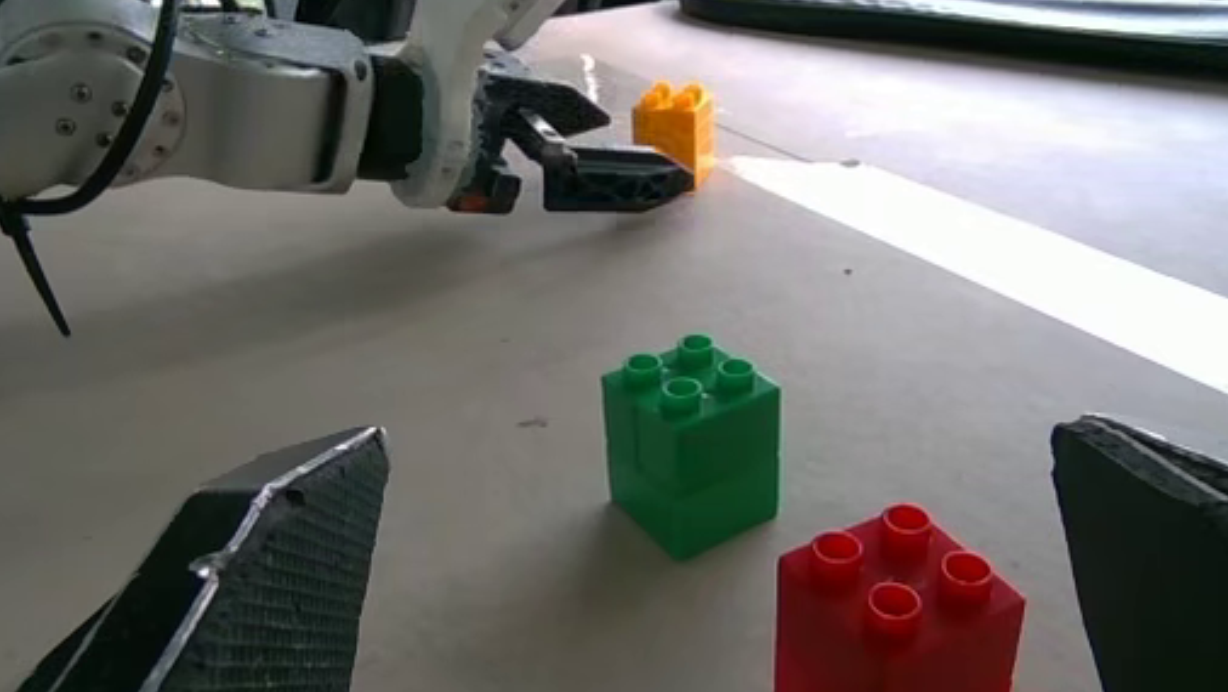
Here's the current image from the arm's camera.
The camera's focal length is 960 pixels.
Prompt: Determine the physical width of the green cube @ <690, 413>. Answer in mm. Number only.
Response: 43

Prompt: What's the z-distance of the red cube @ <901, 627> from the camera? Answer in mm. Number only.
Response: 156

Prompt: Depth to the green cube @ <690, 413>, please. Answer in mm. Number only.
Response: 220

